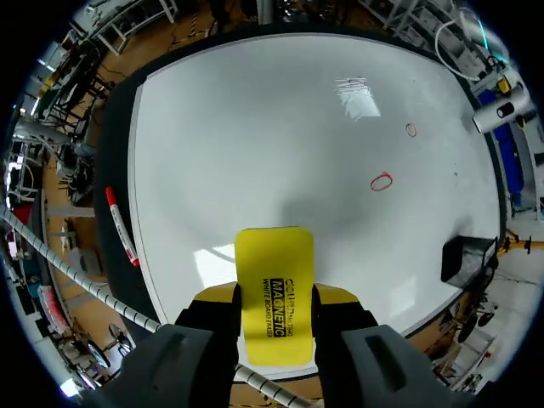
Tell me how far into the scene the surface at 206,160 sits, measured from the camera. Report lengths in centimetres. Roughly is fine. 21 centimetres
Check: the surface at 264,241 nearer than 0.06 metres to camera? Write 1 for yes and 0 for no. 0
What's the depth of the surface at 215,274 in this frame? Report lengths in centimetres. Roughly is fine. 20 centimetres
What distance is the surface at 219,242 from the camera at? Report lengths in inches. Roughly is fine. 8 inches
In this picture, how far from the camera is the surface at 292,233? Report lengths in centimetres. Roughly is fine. 11 centimetres
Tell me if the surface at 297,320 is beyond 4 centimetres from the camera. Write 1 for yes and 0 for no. 1
